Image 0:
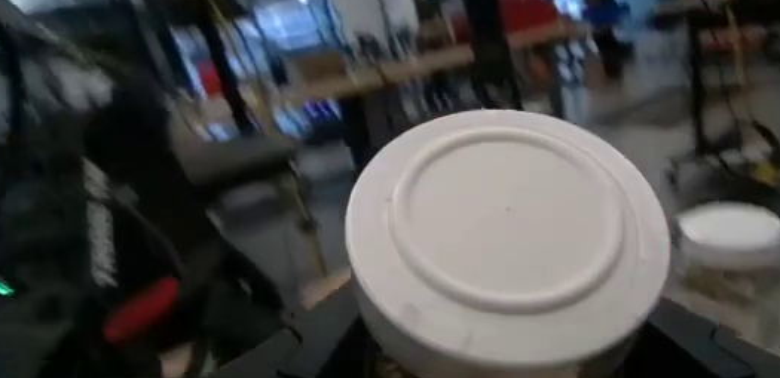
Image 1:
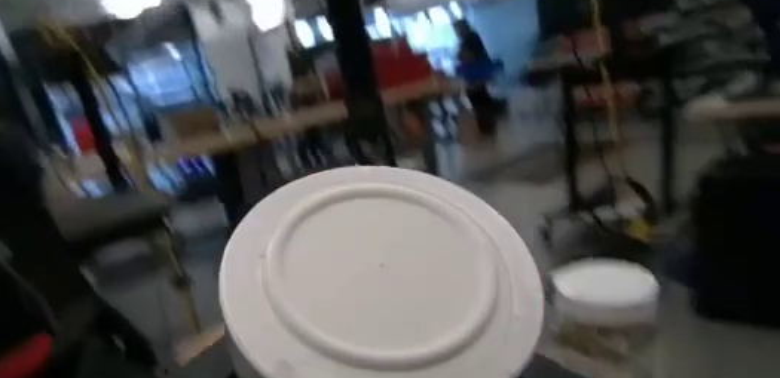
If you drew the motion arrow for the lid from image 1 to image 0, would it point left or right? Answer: Right.
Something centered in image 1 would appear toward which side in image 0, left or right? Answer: Right.
